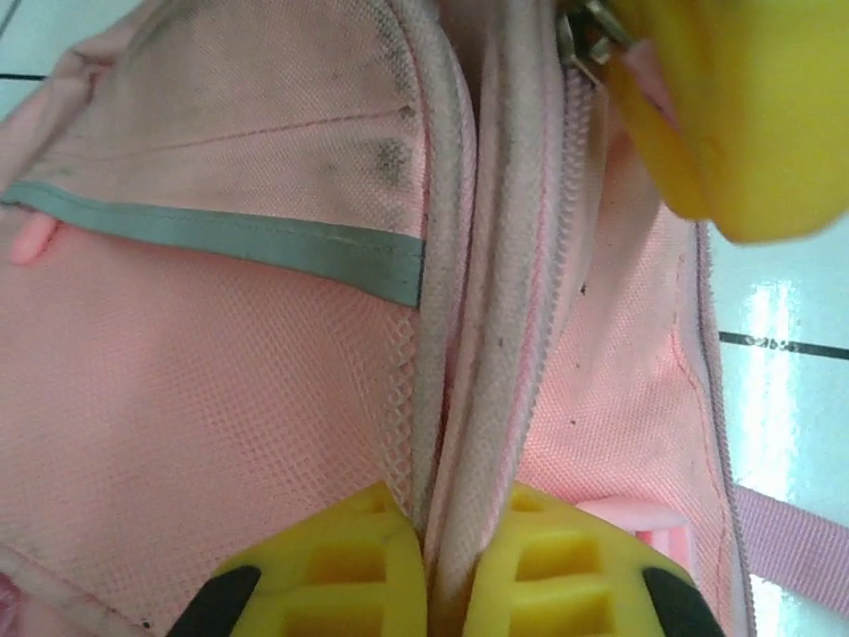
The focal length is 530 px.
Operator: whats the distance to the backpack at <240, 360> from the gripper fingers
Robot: 0.063 m
